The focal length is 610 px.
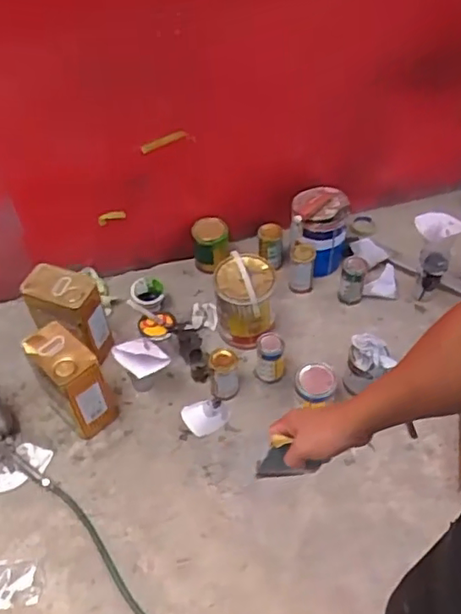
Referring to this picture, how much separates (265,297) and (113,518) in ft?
2.103

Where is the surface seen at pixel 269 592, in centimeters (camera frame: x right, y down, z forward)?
(8.3, 61.3, 126.0)

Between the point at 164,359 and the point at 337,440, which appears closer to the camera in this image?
the point at 337,440

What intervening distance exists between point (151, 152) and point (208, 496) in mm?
871

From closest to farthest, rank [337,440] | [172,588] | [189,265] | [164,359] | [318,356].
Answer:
[337,440]
[172,588]
[164,359]
[318,356]
[189,265]

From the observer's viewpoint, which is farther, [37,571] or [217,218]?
[217,218]

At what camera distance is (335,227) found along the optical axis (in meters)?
1.751

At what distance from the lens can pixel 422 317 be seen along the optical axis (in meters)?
1.723

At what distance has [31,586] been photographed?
4.167ft

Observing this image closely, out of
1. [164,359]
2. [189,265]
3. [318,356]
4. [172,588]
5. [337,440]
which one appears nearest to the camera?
[337,440]

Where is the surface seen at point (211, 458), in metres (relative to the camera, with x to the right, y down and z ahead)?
(-0.045, 0.370, 1.462)

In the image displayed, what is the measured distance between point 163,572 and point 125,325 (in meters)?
0.632

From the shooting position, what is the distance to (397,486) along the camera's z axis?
1.404m

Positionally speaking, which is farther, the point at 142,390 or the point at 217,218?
the point at 217,218

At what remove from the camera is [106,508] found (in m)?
1.372

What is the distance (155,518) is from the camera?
1.369 metres

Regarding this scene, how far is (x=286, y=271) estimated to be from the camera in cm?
188.3

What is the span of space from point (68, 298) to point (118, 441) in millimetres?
370

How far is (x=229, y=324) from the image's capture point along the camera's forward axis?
1547 mm

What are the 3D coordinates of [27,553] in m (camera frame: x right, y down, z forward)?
(-0.442, 0.538, 1.318)

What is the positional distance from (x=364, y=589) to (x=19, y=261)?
1257 mm

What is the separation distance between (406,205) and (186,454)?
1160mm

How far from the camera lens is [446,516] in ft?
4.535
